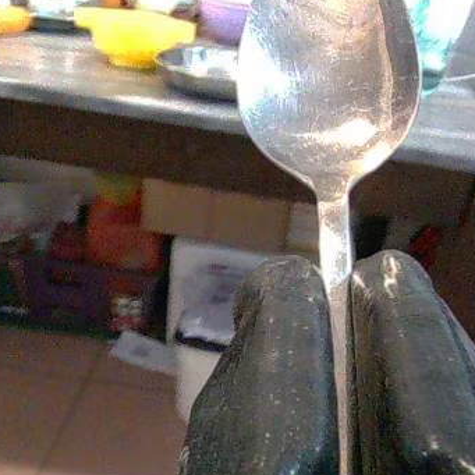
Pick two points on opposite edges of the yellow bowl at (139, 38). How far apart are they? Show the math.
Physical span: about 12.0 cm
Edges: (92, 36), (191, 42)
Span in the image = sqrt((191 - 92)^2 + (42 - 36)^2) = 99 px
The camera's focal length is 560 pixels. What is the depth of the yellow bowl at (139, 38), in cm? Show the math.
Depth = focal length * physical span / span in the image = 560 * 12.0 / 99 = 67.9 cm
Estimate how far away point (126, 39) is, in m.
0.678
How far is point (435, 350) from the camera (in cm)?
6.7
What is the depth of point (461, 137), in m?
0.656
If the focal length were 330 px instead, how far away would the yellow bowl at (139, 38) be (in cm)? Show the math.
Depth = focal length * physical span / span in the image = 330 * 12.0 / 99 = 40.0 cm
